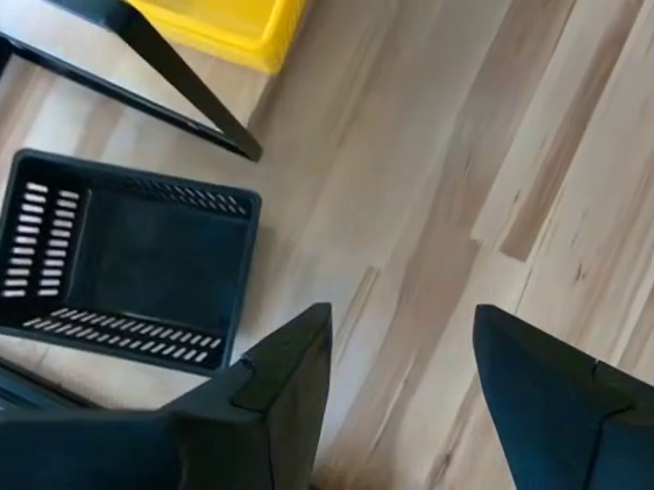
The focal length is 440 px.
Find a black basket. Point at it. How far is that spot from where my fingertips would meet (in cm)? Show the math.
Where the fingertips would meet: at (411, 326), depth ≈ 11.0 cm
Black basket: at (123, 259), depth ≈ 31.8 cm
Forward = object depth − fingertip depth = 31.8 − 11.0 = 20.8 cm
Right of the fingertips ≈ -19.0 cm
Down from the fingertips ≈ -1.2 cm
Distance = √(forward² + right² + down²) = √(20.8² + (-19.0)² + (-1.2)²) = 28.2 cm
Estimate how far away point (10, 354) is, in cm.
31.8
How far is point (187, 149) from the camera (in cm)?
32.1
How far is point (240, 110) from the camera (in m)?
0.278
